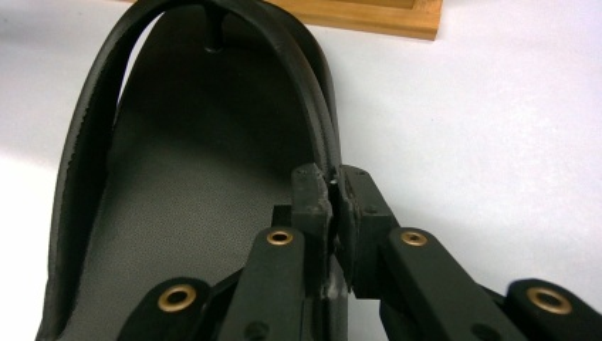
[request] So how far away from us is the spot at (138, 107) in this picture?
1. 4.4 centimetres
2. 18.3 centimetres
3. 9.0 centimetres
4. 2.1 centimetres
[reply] 2
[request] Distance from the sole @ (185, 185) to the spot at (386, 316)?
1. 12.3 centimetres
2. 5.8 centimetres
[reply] 1
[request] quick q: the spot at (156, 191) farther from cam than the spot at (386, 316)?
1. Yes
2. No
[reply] 1
